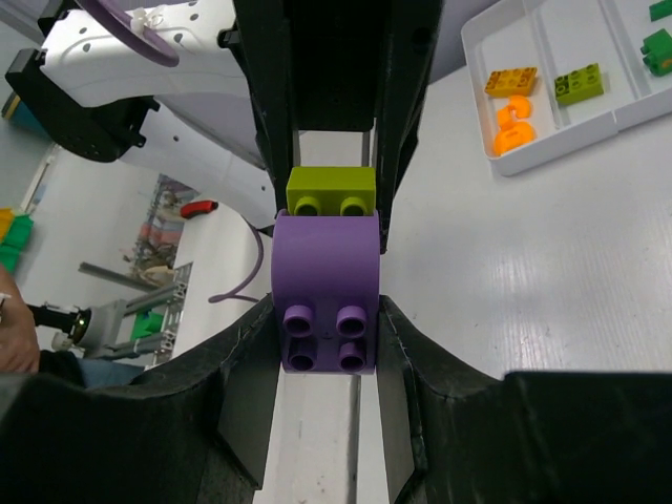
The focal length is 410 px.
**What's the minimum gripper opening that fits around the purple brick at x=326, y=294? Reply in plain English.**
The real-world width of the purple brick at x=326, y=294 is close to 32 mm.

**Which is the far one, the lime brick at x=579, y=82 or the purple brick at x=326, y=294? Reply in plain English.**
Depth comparison of the lime brick at x=579, y=82 and the purple brick at x=326, y=294: the farther is the lime brick.

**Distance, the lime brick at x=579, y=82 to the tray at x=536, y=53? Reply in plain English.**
The real-world distance between the lime brick at x=579, y=82 and the tray at x=536, y=53 is approximately 113 mm.

